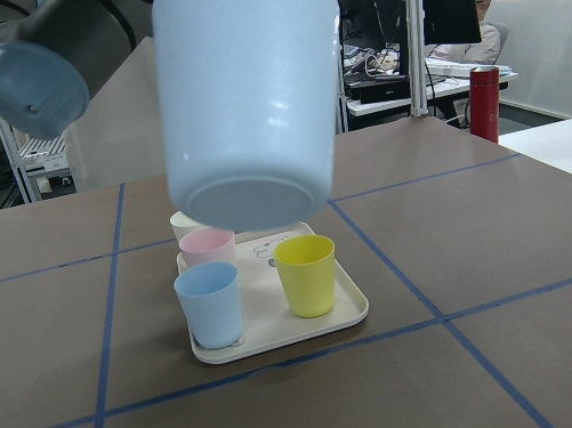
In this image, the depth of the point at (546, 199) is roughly 86.1 cm.
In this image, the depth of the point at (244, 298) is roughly 72.4 cm.
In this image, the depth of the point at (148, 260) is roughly 87.4 cm.
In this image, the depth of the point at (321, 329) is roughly 62.2 cm.
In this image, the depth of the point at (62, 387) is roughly 61.1 cm.
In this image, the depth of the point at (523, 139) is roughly 142.4 cm.
